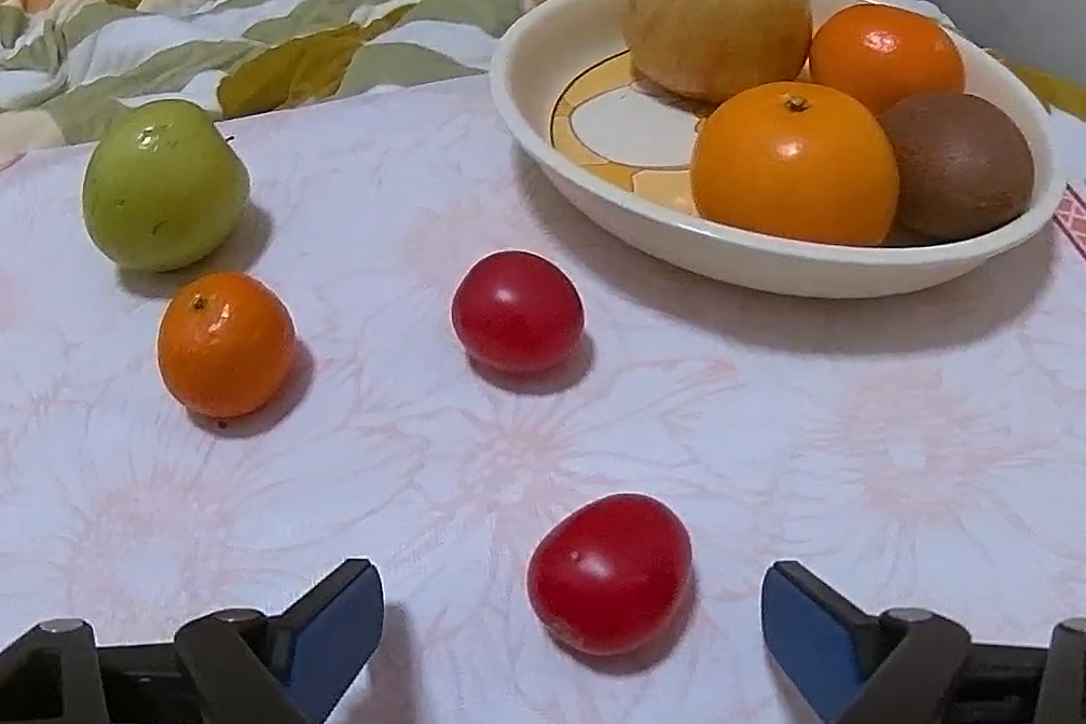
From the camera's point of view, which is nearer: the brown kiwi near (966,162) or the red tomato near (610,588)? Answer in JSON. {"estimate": "red tomato"}
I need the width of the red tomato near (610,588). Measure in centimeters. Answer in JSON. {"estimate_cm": 3.3}
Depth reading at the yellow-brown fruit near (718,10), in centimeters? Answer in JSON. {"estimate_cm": 25.3}
